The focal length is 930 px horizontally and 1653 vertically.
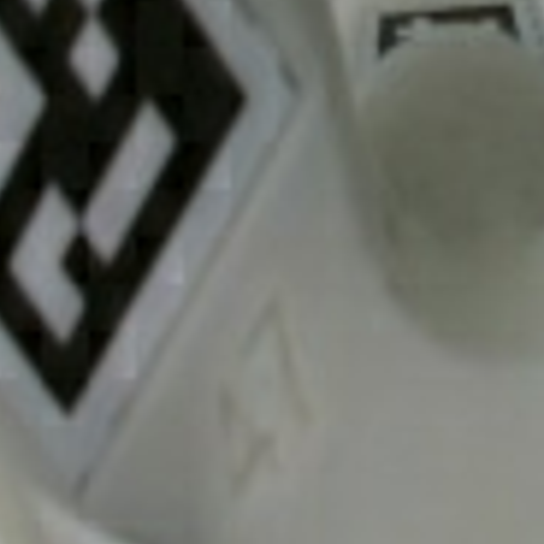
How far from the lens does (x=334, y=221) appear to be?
63 mm

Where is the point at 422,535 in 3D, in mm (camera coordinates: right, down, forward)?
(11, 11, 68)

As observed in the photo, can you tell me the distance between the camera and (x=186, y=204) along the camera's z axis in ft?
0.208

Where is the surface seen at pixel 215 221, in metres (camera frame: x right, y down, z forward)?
(-0.004, -0.002, 0.064)

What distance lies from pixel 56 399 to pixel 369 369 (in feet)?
0.070

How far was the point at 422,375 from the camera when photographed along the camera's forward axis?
6.5 cm

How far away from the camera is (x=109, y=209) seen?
64 mm

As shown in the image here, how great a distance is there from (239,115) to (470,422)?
0.067 ft

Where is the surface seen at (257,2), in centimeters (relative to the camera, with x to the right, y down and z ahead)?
(-0.1, -1.0, 6.0)

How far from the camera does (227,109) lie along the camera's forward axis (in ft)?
0.202

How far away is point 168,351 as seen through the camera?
0.066 metres

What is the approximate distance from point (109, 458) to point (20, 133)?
14 millimetres

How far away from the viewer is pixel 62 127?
0.063m

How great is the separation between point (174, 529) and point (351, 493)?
0.042ft

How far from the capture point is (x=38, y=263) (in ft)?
0.215

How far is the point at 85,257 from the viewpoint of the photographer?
0.213 feet
